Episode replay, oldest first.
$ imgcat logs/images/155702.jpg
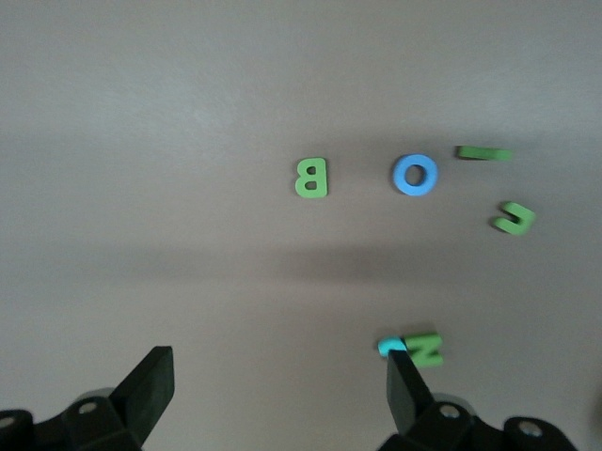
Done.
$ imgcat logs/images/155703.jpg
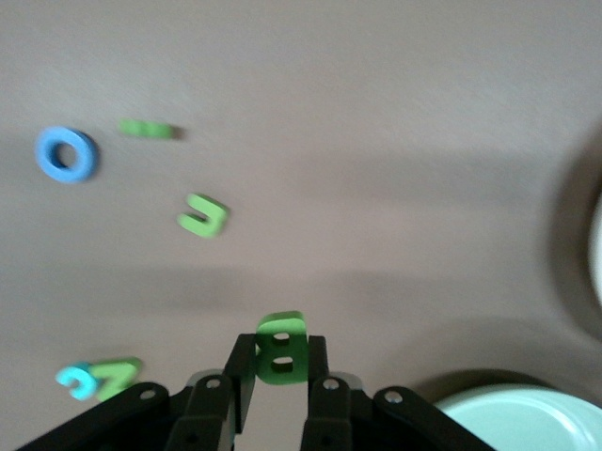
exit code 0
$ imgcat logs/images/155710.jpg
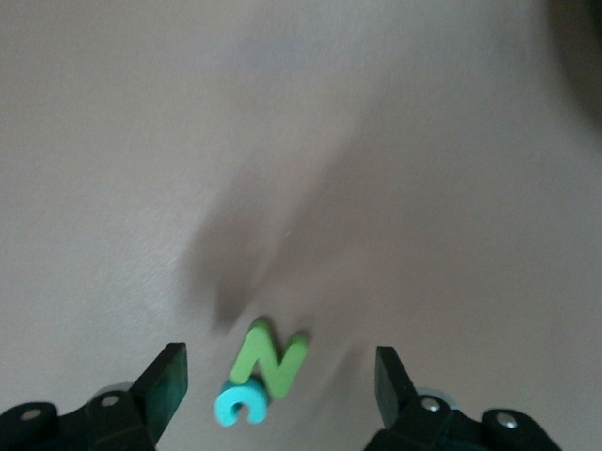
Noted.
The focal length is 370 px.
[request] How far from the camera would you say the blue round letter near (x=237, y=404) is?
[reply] Estimated at 18.4 centimeters.
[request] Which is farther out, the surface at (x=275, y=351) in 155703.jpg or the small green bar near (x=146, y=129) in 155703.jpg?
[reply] The small green bar near (x=146, y=129) in 155703.jpg is further.
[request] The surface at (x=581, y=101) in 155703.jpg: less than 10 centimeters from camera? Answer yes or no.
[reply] No
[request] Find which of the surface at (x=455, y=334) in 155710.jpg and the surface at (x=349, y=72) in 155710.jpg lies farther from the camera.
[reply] It's the surface at (x=455, y=334) in 155710.jpg.
